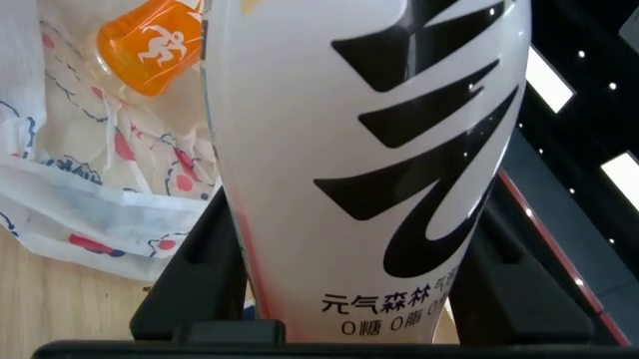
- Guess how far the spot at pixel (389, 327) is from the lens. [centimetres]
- About 8.0 cm from the camera.
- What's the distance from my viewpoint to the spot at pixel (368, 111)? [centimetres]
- 5.4 cm, roughly.
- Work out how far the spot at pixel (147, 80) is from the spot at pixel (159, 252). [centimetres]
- 16.8 cm
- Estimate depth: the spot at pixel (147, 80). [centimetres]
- Approximately 29.5 cm.
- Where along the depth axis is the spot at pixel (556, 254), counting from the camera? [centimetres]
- It's about 198.7 cm away.
